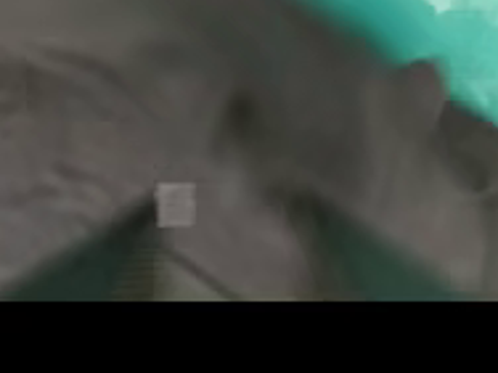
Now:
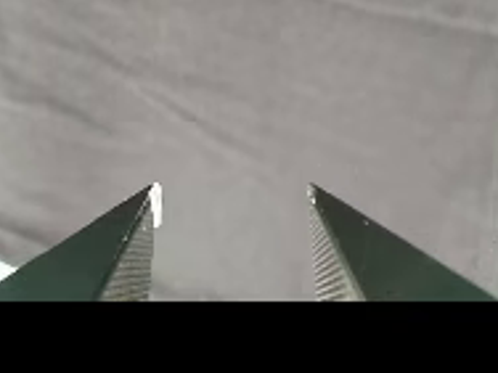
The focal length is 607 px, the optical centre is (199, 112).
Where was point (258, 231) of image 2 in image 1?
out of view
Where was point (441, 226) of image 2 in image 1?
out of view
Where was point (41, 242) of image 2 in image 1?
out of view
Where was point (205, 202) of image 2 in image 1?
out of view
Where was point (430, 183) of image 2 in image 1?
out of view
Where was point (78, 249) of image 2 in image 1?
on the gripper
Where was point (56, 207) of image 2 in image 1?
out of view
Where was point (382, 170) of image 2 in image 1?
out of view
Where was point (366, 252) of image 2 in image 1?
on the gripper
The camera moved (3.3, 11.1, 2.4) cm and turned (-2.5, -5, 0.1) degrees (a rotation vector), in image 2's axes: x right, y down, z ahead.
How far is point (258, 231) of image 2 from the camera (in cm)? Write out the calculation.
In image 1: out of view, so can't triangulate
Depth by eye ~ 37.7 cm
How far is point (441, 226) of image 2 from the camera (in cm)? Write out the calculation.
In image 1: out of view, so can't triangulate
Depth by eye ~ 32.2 cm
